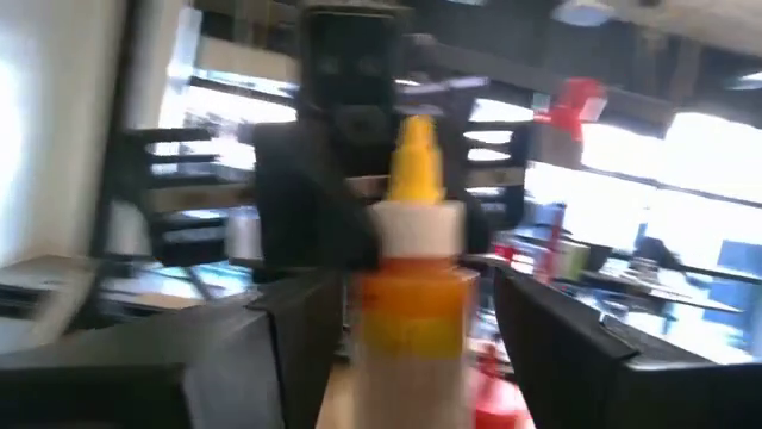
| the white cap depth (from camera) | 10.2 centimeters |
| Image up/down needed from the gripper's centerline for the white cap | up |
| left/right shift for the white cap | left by 0.2 centimeters |
